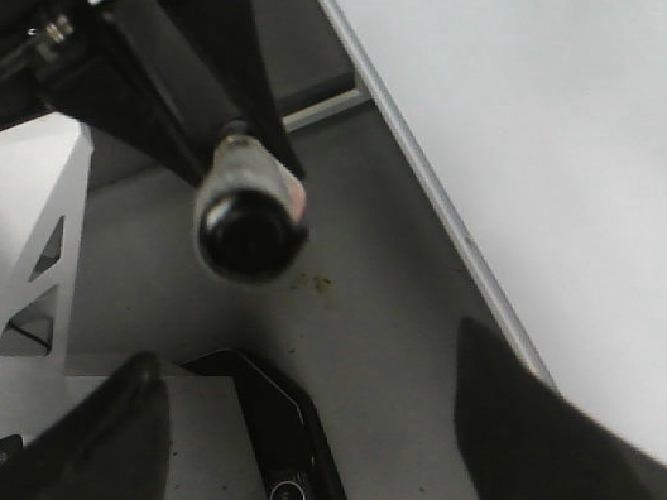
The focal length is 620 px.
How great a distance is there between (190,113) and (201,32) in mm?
25

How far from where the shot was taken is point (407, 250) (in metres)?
1.199

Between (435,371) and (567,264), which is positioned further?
(435,371)

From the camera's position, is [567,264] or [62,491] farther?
[567,264]

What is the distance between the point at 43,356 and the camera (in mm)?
544

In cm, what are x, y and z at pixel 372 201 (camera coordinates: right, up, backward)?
(7.7, 9.8, -125.0)

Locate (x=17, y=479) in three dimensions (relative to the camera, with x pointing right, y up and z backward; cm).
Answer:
(-3.7, -2.6, -7.2)

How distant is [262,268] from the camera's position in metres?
0.118

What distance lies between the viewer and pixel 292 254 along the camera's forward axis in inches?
4.76

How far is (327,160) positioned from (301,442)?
0.600 metres

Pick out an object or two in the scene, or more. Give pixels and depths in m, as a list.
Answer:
- white bracket [17, 274]: 0.464 m

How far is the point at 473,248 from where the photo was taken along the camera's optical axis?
1.511ft

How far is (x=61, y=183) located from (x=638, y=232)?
0.383 meters

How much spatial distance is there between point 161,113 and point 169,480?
562mm

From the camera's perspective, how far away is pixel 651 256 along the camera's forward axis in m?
0.349

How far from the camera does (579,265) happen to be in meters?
0.387

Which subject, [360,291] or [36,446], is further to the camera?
[360,291]

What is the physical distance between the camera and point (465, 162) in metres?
0.458
